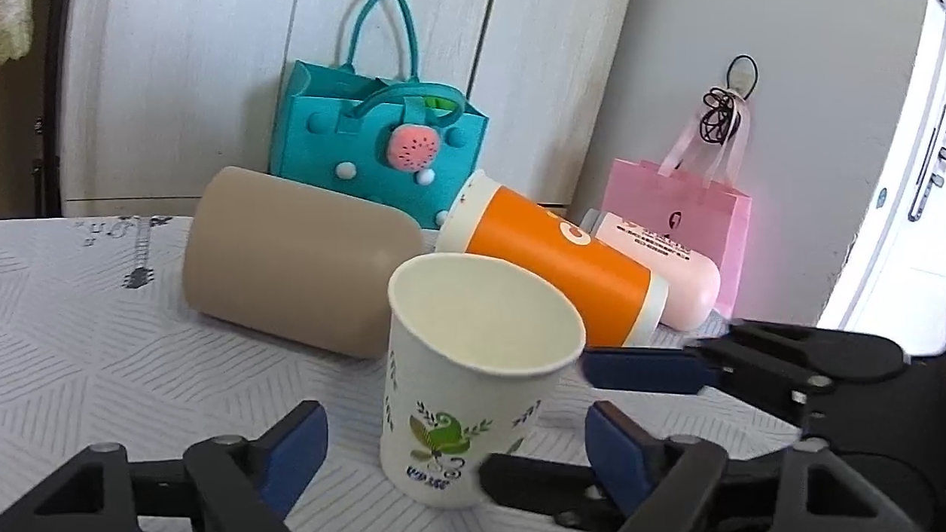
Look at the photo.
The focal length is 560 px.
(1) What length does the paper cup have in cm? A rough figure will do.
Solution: Roughly 9 centimetres at its longest.
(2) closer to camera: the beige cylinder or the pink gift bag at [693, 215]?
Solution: Looks like the beige cylinder.
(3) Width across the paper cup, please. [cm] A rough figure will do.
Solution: About 6 centimetres, judging by the image.
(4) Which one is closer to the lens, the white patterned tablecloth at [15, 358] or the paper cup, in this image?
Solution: The paper cup is in front.
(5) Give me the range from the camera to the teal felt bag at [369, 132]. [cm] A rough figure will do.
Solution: Looks like 73 centimetres.
